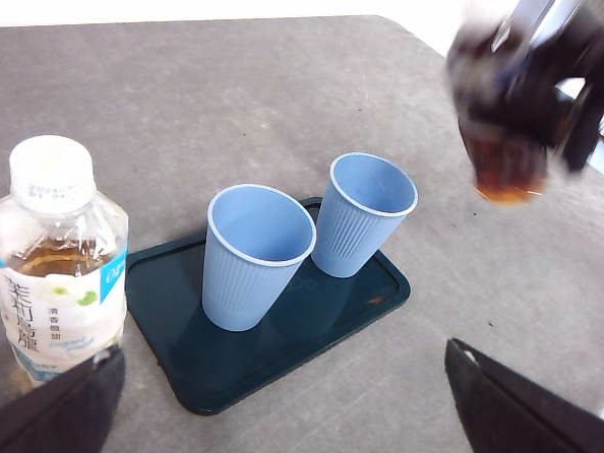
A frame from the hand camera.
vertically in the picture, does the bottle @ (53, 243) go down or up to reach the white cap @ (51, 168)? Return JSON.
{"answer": "up"}
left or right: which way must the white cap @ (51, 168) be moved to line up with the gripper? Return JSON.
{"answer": "right"}
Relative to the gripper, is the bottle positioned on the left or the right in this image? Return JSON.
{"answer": "left"}
